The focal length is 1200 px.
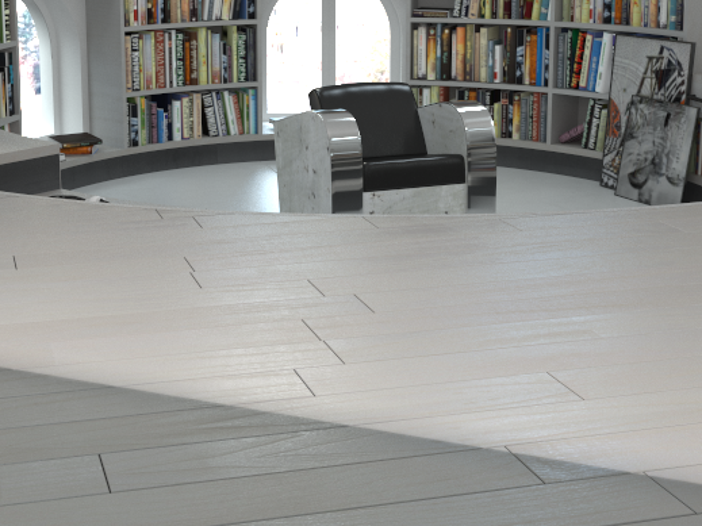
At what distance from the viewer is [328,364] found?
2224 millimetres

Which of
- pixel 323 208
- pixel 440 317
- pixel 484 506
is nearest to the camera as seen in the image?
pixel 484 506

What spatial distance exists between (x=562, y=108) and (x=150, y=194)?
2513 mm

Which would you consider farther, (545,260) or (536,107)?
(536,107)

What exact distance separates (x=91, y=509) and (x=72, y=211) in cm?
177

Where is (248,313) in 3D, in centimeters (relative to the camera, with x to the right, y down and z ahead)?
(-21, 10, 250)

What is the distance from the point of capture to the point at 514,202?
6.55m

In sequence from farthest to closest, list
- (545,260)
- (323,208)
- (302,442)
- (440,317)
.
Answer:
(323,208)
(545,260)
(440,317)
(302,442)

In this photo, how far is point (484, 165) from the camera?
5.52 metres

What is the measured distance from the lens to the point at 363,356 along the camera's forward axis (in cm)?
227

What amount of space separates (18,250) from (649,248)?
1551 mm

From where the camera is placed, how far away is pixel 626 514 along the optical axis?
1711 mm

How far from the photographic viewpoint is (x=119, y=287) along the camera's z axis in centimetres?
265

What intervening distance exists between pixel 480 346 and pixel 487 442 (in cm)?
43

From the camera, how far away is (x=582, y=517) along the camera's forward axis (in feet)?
5.58

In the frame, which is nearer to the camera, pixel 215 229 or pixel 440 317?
pixel 440 317

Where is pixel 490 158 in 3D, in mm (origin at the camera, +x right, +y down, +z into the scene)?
(630, -476, 5526)

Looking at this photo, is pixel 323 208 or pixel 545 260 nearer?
pixel 545 260

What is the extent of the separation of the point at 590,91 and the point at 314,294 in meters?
4.77

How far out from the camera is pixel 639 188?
21.6 feet

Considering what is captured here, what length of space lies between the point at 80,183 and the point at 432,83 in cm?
227

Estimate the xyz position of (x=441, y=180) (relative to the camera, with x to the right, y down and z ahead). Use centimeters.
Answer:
(41, -37, 547)

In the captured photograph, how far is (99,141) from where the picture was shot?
688cm
